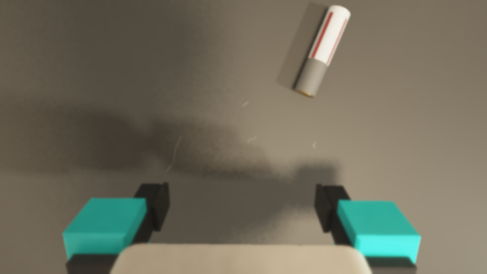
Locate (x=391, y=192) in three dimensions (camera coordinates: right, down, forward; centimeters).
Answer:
(7.5, 2.8, 17.2)

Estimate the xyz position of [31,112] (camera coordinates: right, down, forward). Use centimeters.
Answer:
(-10.7, -1.3, 17.2)

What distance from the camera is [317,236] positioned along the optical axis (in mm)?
172

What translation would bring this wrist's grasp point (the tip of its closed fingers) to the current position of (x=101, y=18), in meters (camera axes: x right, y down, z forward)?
(-0.071, -0.085, 0.024)

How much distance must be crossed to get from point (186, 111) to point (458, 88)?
0.14 metres

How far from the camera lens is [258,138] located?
0.17m

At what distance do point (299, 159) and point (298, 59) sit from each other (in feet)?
0.17

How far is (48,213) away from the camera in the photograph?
0.566 feet

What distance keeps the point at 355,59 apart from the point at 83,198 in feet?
0.51

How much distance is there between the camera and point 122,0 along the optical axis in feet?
0.56

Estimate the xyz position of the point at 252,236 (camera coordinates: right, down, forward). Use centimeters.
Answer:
(0.4, 5.1, 17.3)

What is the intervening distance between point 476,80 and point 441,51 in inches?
0.90

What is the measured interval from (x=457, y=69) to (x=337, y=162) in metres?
0.08

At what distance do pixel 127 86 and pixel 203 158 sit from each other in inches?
2.07

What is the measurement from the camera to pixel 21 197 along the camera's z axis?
0.17 m

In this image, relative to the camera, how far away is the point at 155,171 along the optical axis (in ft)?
0.56

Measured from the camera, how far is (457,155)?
0.564 ft

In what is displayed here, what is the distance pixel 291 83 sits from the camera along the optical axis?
0.563ft

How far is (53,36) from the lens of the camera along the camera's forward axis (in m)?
0.17

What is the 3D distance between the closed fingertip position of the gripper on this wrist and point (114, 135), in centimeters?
7.4

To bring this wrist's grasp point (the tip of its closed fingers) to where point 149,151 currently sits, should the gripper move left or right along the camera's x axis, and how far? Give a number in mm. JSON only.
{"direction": "left", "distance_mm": 47}
